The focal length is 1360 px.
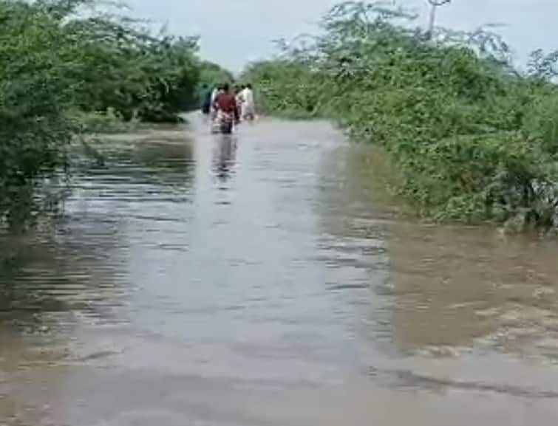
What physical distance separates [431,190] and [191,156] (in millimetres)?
10092

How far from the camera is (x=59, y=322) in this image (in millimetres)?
9609

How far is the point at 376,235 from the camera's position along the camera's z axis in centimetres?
1472

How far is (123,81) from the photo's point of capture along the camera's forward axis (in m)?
25.4

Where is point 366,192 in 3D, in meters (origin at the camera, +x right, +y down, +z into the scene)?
(1.26, -0.30, 19.62)

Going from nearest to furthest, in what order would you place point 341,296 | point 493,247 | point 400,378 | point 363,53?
point 400,378, point 341,296, point 493,247, point 363,53

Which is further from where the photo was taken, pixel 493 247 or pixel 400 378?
pixel 493 247

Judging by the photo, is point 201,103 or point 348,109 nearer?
point 348,109

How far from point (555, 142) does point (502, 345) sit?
638 centimetres

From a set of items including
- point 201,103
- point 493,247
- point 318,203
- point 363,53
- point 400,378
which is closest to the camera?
point 400,378

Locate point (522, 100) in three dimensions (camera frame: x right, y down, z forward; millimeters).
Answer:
(3026, -1403, 16844)

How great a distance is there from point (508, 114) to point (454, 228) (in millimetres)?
1879

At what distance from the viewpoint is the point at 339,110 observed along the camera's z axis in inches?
1089

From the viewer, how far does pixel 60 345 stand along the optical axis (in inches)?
350

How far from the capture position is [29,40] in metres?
12.9

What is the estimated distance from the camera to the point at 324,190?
19750 mm

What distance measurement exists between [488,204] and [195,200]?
3995 mm

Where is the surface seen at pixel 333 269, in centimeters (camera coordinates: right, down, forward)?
(49, 51, 1226)

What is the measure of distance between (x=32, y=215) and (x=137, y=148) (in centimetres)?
1422

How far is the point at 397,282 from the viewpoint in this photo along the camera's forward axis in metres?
11.7

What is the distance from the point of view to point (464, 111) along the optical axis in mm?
16156

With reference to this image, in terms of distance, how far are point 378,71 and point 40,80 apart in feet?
29.0
